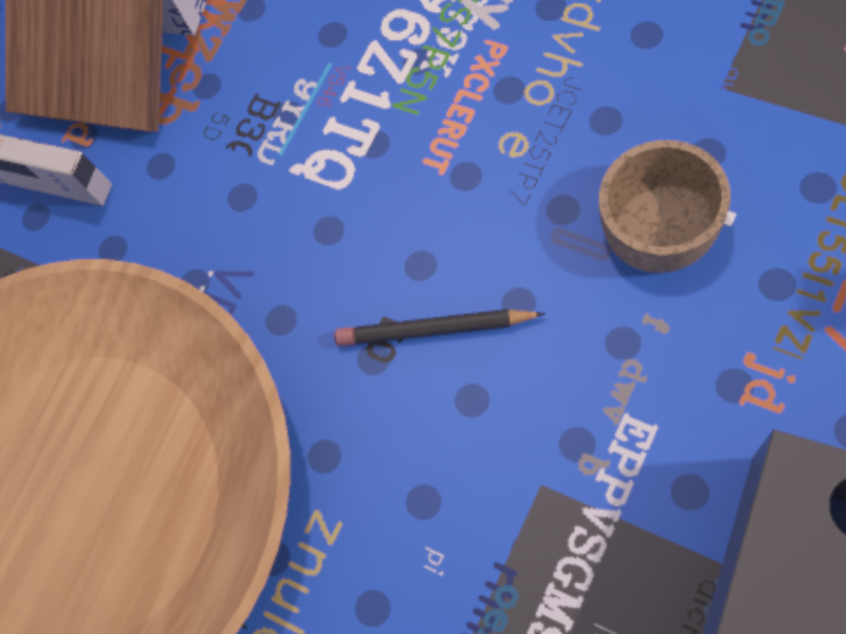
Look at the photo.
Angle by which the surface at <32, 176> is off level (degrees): 90
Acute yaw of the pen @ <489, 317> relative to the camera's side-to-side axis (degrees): 3
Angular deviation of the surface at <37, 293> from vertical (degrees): 52
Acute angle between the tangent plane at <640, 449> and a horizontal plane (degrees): 0
